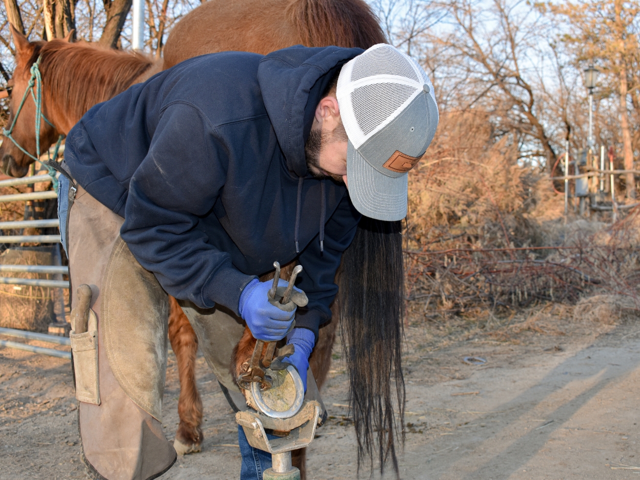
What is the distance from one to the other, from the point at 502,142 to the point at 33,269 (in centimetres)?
570

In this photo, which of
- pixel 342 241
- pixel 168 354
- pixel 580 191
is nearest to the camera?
pixel 342 241

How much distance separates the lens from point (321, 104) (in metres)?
1.63

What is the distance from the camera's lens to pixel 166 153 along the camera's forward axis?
1503 mm

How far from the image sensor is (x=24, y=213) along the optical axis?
6019mm

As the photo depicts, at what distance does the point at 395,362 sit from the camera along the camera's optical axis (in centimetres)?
241

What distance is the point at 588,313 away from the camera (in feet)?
16.9

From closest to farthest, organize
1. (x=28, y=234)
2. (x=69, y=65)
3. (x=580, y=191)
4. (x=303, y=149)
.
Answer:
(x=303, y=149), (x=69, y=65), (x=28, y=234), (x=580, y=191)

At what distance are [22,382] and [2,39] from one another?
4.77 meters

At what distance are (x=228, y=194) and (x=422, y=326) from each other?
399 centimetres

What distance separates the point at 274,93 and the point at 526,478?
6.21ft

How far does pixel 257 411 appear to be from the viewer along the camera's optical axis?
57.7 inches

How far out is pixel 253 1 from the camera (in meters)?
3.01

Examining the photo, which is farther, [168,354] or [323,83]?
[168,354]

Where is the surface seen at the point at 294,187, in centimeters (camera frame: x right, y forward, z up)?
(-8, 179, 17)

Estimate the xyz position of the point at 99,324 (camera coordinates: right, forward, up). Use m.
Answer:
(-0.70, 1.75, -0.27)

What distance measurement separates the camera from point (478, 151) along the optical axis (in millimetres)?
6925

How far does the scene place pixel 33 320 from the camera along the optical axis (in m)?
5.07

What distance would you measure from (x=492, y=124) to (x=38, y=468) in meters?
11.9

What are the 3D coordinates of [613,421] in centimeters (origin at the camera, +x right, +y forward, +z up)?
(150, 285, -93)

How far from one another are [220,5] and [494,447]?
9.06ft

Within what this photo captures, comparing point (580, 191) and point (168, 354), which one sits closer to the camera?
point (168, 354)

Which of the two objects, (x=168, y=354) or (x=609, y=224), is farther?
(x=609, y=224)
